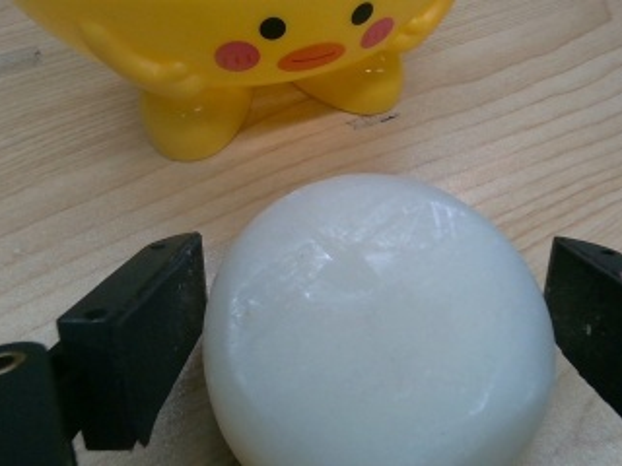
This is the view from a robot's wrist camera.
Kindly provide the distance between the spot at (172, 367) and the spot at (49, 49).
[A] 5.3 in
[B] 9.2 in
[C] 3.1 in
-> A
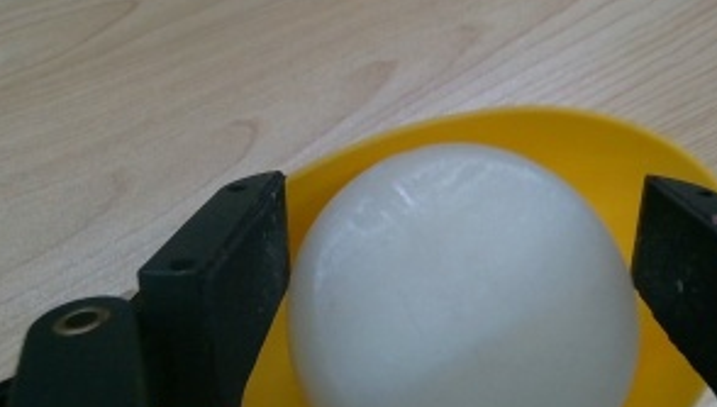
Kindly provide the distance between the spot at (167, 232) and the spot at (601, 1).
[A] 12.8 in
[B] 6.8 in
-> B
